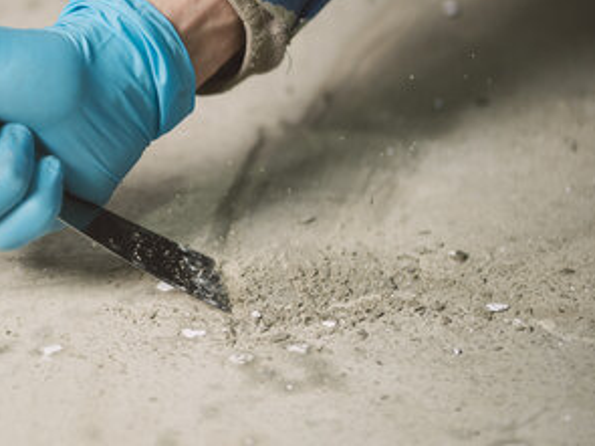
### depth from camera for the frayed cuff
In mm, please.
The distance between the lens and the frayed cuff is 659 mm.

